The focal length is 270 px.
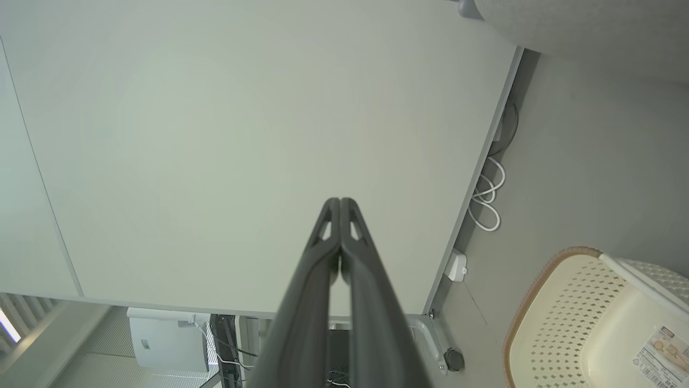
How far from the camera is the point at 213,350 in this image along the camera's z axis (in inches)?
44.59

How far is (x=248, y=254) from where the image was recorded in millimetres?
790

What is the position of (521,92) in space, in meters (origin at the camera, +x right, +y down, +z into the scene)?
(0.465, -0.260, 0.669)

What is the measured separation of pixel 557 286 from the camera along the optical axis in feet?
1.287

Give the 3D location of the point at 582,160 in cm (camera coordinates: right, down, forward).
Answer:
(46.7, -6.2, 49.4)

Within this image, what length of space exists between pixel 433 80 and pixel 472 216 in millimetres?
450

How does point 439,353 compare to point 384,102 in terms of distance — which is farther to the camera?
point 439,353

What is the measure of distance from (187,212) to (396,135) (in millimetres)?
596

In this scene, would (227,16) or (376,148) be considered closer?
(227,16)

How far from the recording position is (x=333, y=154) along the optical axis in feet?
2.199

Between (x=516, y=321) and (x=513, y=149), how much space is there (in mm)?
446

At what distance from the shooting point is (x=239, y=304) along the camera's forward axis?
879mm

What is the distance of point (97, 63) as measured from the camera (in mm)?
547

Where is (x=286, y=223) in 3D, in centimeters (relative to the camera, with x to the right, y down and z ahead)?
(-15.8, 8.9, 75.1)

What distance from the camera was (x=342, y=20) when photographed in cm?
54.4

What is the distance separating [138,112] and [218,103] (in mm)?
190

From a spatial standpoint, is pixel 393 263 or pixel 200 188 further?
pixel 393 263

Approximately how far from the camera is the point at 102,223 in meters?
0.716

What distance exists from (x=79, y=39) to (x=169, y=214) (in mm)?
437

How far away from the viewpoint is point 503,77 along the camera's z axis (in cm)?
61.2

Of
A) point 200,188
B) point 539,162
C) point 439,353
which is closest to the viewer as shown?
point 539,162

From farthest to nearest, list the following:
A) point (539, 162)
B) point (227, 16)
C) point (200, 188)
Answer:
point (200, 188) > point (539, 162) > point (227, 16)

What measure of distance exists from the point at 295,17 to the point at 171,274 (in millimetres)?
797
